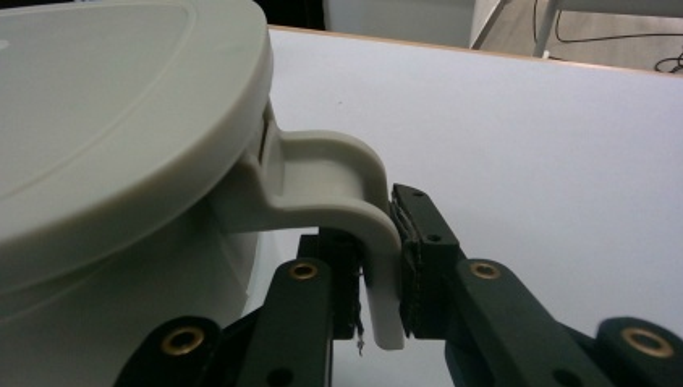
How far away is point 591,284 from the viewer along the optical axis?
6.84 inches

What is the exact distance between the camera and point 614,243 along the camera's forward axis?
0.19 meters

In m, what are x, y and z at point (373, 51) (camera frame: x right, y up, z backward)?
(0.034, 0.156, -0.384)

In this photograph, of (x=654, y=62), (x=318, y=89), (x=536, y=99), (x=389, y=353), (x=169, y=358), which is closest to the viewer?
(x=169, y=358)

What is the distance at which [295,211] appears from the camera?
0.08 meters

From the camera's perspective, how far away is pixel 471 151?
25.3cm

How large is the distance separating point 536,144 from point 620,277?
0.11m

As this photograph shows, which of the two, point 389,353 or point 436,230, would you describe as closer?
point 436,230

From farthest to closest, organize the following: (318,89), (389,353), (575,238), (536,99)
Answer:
(318,89) > (536,99) > (575,238) > (389,353)

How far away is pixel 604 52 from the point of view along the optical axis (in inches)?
59.52

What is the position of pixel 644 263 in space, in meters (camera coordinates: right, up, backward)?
(0.155, -0.036, -0.178)

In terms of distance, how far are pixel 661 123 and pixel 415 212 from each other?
10.62 inches

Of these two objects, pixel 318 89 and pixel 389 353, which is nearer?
pixel 389 353

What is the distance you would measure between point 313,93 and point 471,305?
0.30m

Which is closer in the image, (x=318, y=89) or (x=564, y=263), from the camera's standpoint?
(x=564, y=263)

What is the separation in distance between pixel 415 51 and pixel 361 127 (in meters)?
0.14

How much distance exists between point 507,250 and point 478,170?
65mm

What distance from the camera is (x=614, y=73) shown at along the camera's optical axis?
304mm

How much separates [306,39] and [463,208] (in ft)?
1.02

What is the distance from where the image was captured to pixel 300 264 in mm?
75

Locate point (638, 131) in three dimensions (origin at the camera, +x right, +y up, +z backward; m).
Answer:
(0.210, 0.044, -0.248)

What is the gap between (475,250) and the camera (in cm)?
19.5

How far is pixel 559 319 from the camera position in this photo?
0.537 feet
